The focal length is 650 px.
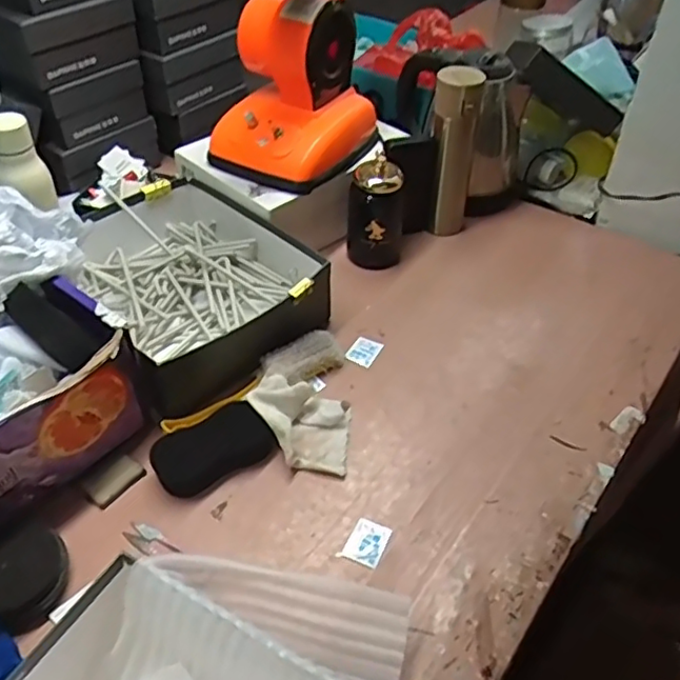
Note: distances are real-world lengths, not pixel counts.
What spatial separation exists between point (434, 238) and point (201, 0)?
51.2 centimetres

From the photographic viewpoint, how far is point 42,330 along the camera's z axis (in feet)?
2.100

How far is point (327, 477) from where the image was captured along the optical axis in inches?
27.27

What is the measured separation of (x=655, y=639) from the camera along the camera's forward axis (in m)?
1.176

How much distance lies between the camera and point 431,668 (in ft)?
1.808

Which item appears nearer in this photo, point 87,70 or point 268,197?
point 268,197

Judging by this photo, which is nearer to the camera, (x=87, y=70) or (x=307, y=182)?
(x=307, y=182)

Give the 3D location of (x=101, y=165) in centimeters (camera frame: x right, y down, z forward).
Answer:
(-36.5, -26.7, 100.3)

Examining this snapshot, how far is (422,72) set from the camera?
101.1 cm

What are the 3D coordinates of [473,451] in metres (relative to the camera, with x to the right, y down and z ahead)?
(0.146, 0.122, 0.717)

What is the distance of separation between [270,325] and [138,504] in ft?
0.787

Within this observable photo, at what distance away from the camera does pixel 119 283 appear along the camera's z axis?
86.2cm

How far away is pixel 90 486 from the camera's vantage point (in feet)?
2.218

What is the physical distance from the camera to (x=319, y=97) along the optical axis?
2.870 feet

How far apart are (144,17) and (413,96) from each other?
422 mm

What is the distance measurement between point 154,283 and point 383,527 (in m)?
0.447

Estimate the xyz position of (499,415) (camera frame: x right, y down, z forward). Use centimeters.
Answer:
(18.3, 8.6, 75.1)

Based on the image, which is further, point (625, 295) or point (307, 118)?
point (625, 295)

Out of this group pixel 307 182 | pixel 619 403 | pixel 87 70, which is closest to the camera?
pixel 619 403

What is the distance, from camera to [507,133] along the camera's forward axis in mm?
964

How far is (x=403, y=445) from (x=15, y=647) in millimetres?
409

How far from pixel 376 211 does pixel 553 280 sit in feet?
0.887

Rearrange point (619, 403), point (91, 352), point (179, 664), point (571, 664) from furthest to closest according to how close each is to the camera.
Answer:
1. point (571, 664)
2. point (619, 403)
3. point (91, 352)
4. point (179, 664)
